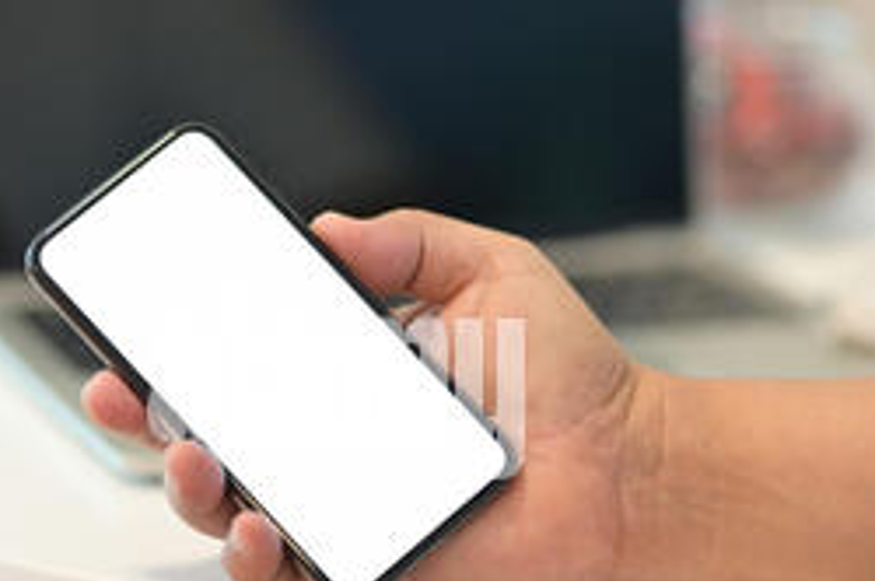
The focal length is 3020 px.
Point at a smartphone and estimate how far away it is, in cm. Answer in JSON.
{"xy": [271, 362], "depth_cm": 86.5}
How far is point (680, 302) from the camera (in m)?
1.126
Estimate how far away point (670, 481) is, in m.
0.887
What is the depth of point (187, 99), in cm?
112.7
